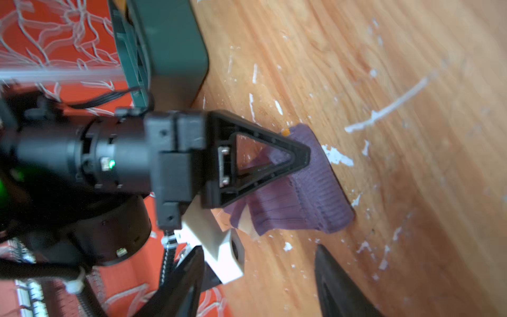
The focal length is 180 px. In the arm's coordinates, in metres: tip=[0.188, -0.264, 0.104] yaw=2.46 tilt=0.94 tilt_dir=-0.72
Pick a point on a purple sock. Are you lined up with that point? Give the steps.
Purple sock: pixel (309, 197)
Going straight down, the gripper lands at: (342, 192)
Gap right in the image ≈ -0.020 m
Gap up in the image ≈ -0.011 m
Image right, in the arm's axes = (cos(yaw), sin(yaw)) = (cos(2.46), sin(2.46)) = (-0.777, 0.630)
Image up, in the arm's axes = (-sin(yaw), cos(yaw)) = (-0.630, -0.777)
Move = gap right · image right + gap up · image up = -0.020 · (-0.777, 0.630) + (-0.011) · (-0.630, -0.777) = (0.022, -0.004) m
Target = tip + move = (0.188, -0.264) + (0.022, -0.004) = (0.210, -0.268) m
Length of the move = √(0.022² + (-0.004)²) = 0.022 m
Lined up (within 0.02 m)? 0.022 ≥ 0.02, so no
